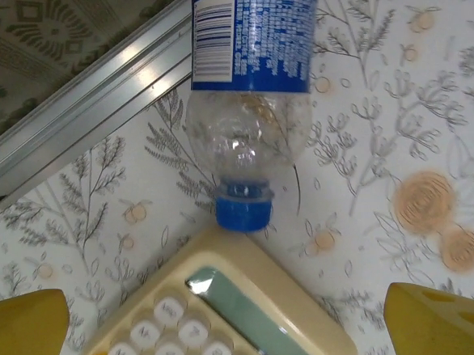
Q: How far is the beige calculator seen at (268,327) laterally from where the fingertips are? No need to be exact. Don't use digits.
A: Right: three centimetres.
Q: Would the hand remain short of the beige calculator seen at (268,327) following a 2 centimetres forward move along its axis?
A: Yes.
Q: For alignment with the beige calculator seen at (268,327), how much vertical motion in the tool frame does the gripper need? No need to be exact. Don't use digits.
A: Down: eight centimetres.
